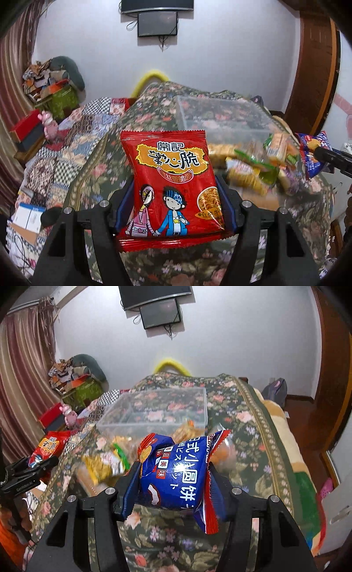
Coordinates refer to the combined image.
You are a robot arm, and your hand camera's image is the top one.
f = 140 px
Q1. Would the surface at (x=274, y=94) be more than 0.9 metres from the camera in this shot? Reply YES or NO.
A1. YES.

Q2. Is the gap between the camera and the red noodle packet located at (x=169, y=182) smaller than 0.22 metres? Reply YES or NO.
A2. YES.

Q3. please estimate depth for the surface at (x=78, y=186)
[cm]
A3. Depth: 26 centimetres.

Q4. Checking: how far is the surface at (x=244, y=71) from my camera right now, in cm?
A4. Close to 138 centimetres.

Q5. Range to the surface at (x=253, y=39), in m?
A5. The surface at (x=253, y=39) sits about 1.09 metres away.

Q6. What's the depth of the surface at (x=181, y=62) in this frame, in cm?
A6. The surface at (x=181, y=62) sits about 128 centimetres away.

